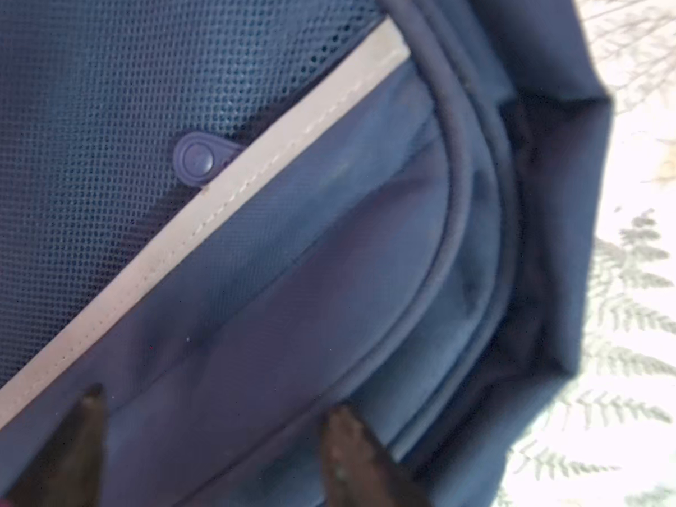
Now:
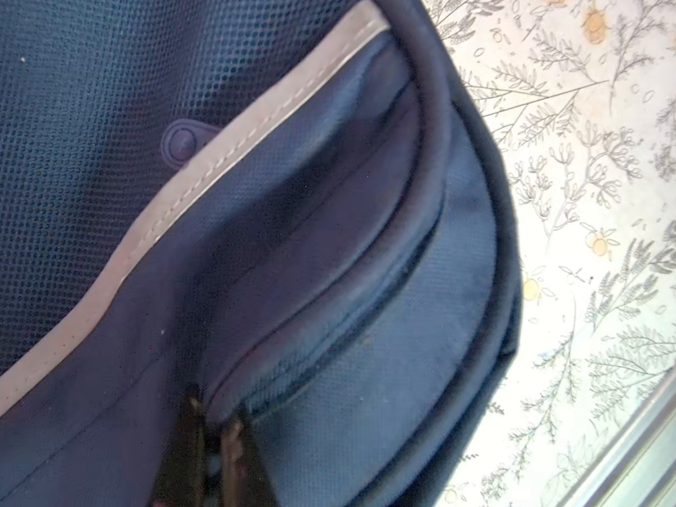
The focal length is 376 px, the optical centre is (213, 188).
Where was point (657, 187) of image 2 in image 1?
out of view
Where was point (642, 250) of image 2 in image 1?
out of view
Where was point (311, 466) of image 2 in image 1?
out of view
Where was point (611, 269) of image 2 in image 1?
out of view
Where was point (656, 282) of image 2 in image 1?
out of view
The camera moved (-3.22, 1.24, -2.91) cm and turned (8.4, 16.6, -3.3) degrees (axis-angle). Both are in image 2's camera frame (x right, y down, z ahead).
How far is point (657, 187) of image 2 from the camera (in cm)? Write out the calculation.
In image 1: out of view, so can't triangulate
Depth ≈ 25.1 cm
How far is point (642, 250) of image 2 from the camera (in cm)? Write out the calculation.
In image 1: out of view, so can't triangulate
Depth ≈ 24.8 cm
